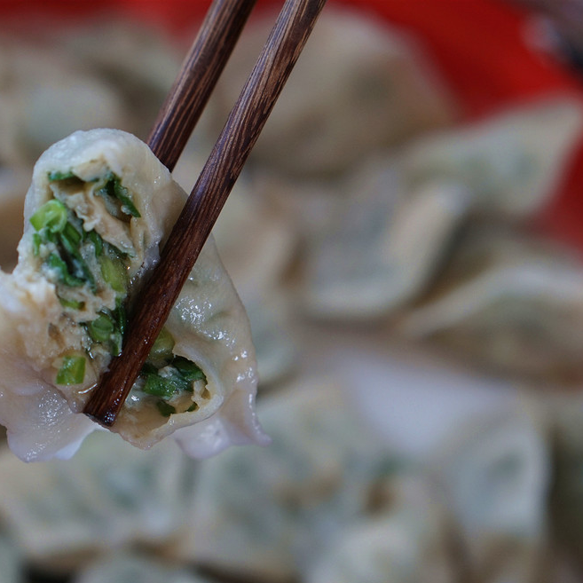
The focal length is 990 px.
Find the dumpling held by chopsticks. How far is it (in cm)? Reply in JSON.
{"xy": [84, 313], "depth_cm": 13.8}
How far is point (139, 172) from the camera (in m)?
0.138
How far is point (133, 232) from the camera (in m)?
0.140
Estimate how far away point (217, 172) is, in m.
0.142
